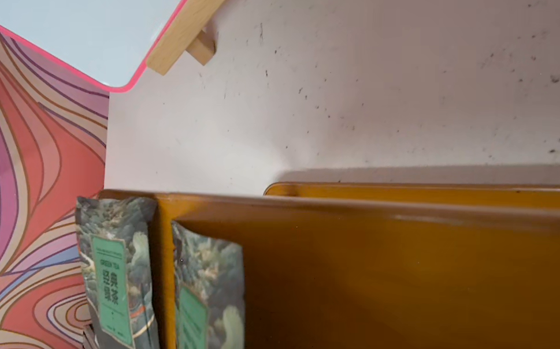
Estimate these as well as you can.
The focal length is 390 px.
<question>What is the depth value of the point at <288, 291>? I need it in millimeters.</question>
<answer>106 mm</answer>
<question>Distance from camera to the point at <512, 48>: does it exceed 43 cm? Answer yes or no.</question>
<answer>no</answer>
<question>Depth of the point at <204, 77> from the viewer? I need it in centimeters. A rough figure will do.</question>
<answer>39 cm</answer>
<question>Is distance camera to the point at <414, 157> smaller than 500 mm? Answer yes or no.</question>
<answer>yes</answer>
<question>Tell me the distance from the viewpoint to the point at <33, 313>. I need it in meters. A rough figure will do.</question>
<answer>0.59 m</answer>
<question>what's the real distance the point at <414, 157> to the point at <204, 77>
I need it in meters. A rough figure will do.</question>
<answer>0.22 m</answer>
